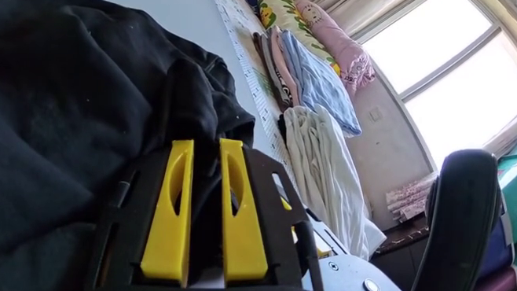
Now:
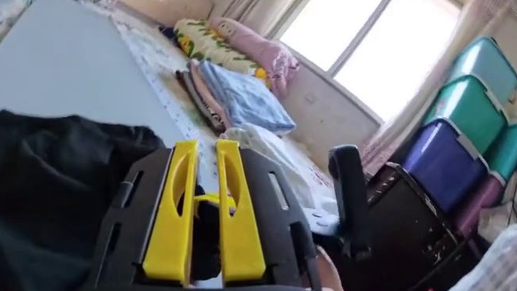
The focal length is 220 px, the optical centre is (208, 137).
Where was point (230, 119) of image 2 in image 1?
[301, 97]
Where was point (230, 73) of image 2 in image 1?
[310, 54]
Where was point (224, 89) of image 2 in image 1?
[301, 65]
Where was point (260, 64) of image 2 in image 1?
[336, 61]
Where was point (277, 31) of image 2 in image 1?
[362, 35]
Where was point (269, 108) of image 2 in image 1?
[341, 103]
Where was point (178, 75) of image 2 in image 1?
[256, 37]
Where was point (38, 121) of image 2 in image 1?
[97, 1]
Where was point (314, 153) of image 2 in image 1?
[360, 170]
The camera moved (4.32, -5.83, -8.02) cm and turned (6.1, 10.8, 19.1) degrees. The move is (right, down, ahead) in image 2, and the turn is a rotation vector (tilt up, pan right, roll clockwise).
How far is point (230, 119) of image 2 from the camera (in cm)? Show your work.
Match in image 1: (301, 97)
Lens distortion: too large to triangulate
Depth by eye ≈ 80.8 cm
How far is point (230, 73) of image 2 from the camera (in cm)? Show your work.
Match in image 1: (310, 54)
Lens distortion: too large to triangulate
Depth by eye ≈ 106.3 cm
